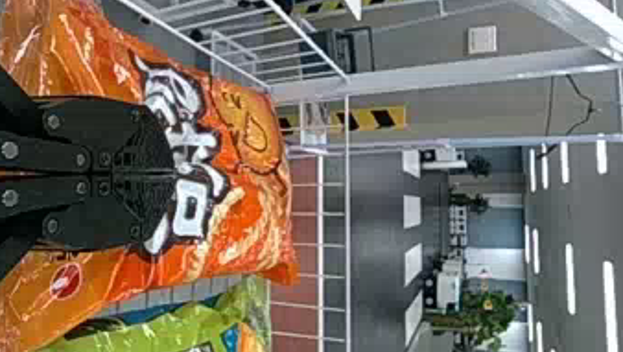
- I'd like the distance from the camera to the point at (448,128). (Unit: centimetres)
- Its depth is about 191.8 cm.
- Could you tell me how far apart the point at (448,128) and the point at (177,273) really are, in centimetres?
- Roughly 188.5 cm in a straight line.
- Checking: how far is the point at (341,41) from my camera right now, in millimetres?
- Depth: 1768 mm.
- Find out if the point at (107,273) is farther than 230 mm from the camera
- nope
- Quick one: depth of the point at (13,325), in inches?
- Looks like 5.7 in.
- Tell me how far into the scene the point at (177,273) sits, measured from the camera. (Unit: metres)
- Approximately 0.201 m.
